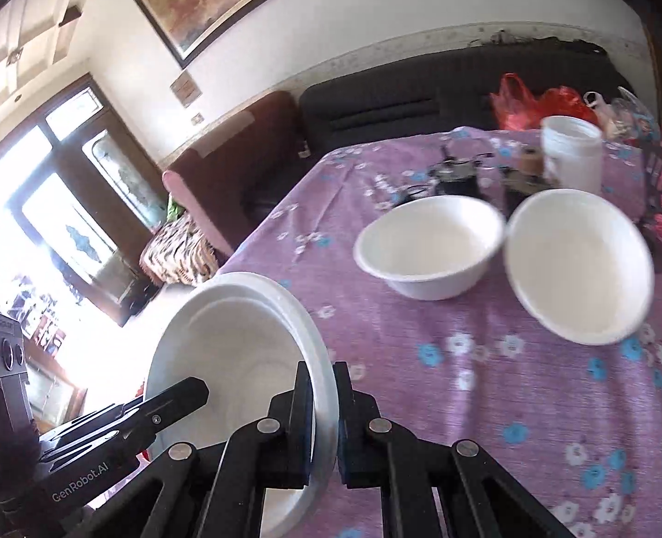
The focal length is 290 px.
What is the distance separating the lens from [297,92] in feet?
5.398

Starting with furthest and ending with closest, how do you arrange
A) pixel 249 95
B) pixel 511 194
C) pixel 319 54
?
pixel 249 95 > pixel 319 54 > pixel 511 194

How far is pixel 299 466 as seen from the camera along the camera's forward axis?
0.203 feet

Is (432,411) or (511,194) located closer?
(432,411)

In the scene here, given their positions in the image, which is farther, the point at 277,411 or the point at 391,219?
the point at 391,219

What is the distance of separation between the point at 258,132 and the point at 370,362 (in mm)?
1559

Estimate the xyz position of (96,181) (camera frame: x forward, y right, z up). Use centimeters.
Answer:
(218.9, -250.5, 103.7)

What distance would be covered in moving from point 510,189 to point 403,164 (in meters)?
0.262

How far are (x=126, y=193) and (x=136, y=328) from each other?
154.5cm

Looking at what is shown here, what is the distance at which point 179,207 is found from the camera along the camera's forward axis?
243.8 cm

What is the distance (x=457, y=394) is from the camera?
199mm

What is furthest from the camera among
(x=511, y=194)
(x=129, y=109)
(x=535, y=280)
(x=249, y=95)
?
(x=129, y=109)

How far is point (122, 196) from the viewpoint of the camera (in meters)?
2.505

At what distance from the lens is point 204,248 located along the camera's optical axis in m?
1.572

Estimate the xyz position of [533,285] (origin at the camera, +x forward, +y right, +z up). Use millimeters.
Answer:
(193, 169, -9)

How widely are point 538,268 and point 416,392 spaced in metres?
0.156

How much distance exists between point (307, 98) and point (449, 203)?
1.527 meters

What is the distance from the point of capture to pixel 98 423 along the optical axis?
0.116 m

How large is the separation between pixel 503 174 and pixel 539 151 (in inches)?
2.35

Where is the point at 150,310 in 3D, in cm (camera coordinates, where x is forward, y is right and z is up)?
(232.2, -173.9, -36.9)

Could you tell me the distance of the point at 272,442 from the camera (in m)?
0.068

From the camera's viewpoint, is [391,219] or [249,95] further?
[249,95]

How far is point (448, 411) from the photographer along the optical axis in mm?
192
